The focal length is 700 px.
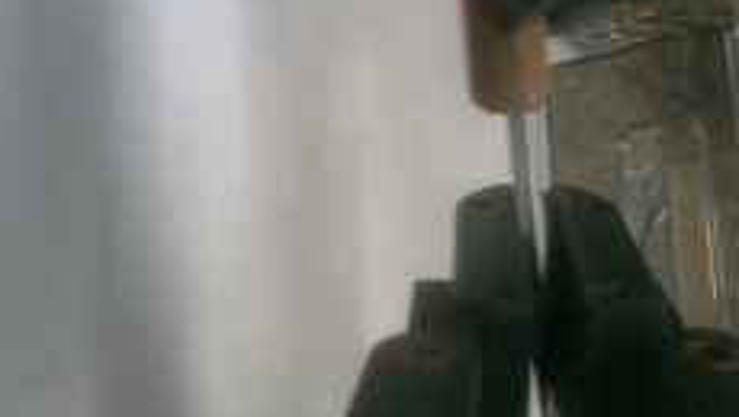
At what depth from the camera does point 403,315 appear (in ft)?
0.579

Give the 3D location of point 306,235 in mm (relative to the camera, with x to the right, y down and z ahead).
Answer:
(-12, 6, 149)

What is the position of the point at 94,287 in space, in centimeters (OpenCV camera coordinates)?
(-3.9, 1.1, 10.8)

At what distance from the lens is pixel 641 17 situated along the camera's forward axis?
26.8 cm

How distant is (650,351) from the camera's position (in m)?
0.067

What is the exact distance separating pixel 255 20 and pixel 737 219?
0.175 m

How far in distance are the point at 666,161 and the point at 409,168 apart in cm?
11.2

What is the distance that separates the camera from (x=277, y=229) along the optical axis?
5.59 inches

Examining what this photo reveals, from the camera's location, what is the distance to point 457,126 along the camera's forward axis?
213 mm

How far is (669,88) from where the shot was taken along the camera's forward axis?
0.803ft

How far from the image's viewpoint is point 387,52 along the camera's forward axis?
18.2cm

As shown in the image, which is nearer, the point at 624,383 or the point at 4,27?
the point at 624,383

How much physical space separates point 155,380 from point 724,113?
205 millimetres

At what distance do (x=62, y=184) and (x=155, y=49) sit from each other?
29 millimetres

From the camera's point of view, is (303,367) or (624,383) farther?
(303,367)

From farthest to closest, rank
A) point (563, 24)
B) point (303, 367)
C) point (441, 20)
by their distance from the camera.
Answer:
point (441, 20)
point (303, 367)
point (563, 24)

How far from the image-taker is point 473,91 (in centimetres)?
8.6

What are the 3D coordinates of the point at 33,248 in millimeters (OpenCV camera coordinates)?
(-45, 5, 102)

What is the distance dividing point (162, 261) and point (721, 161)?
0.637ft

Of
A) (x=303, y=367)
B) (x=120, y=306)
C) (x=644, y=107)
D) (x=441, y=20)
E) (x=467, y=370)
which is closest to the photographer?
(x=467, y=370)

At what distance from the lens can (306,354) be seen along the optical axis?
5.73 inches

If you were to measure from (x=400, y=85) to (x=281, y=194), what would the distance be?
59mm

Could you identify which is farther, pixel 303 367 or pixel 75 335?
pixel 303 367
